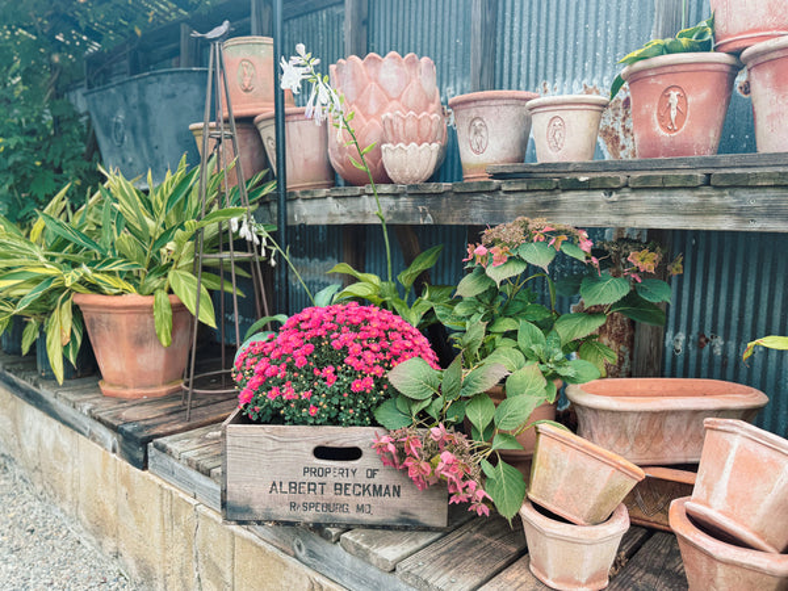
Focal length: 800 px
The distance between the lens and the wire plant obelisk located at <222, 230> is 253 centimetres.
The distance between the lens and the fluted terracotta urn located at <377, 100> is 222 centimetres.
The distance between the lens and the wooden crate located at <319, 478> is 166 centimetres.
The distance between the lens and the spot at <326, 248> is 288 centimetres.
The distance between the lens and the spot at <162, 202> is 248 centimetres.
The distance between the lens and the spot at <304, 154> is 250 centimetres.
